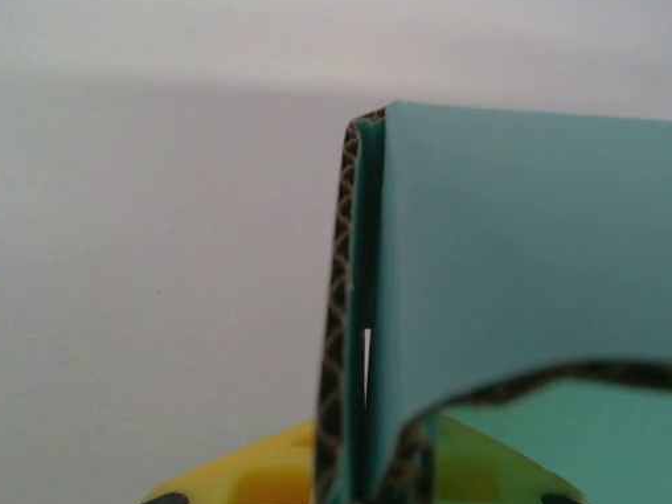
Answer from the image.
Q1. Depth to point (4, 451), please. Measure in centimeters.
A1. I'd say 13.4 cm.

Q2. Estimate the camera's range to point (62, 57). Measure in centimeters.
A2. I'd estimate 18.9 cm.

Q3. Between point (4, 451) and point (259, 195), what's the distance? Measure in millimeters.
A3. It comes to 109 mm.

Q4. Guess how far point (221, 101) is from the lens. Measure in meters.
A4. Roughly 0.207 m from the viewpoint.

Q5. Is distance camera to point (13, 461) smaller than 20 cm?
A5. Yes.

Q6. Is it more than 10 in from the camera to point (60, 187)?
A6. No.

